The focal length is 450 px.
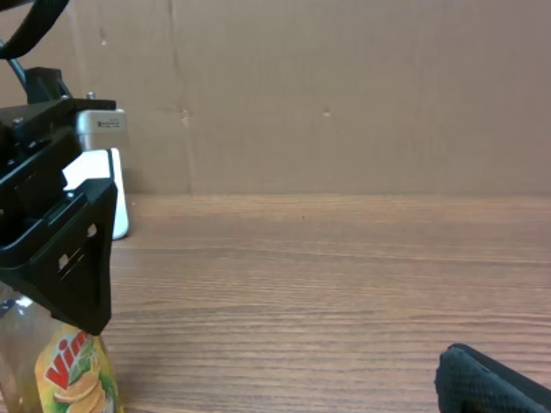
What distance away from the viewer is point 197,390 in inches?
12.72

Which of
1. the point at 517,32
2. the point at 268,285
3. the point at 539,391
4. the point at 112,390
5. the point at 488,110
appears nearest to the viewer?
the point at 539,391

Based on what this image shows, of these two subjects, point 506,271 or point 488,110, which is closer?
point 506,271

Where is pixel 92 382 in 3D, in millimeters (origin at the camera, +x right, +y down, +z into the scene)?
(-104, 100, 241)

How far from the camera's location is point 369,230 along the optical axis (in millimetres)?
540

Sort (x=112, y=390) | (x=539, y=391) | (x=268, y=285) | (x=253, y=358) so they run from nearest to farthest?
1. (x=539, y=391)
2. (x=112, y=390)
3. (x=253, y=358)
4. (x=268, y=285)

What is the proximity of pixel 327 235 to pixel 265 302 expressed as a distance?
5.61 inches

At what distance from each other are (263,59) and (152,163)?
0.723ft

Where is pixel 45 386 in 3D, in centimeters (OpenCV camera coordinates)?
(-12.2, 9.5, 22.2)

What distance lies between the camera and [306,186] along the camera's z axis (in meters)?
0.636

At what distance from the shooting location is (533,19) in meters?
0.524

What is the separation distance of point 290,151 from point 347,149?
7.6 cm

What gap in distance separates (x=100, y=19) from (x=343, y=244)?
422mm

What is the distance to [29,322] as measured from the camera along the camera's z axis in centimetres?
21.2

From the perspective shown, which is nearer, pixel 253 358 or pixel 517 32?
pixel 253 358

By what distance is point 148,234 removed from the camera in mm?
541

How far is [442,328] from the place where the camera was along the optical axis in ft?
1.258

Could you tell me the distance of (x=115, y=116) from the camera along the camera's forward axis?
259 mm

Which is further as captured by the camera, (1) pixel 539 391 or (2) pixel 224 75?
(2) pixel 224 75

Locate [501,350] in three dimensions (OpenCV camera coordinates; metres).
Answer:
(0.172, 0.111, 0.361)

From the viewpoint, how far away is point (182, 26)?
554 mm

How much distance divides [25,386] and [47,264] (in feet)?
0.316

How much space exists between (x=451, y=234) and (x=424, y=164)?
0.393 ft
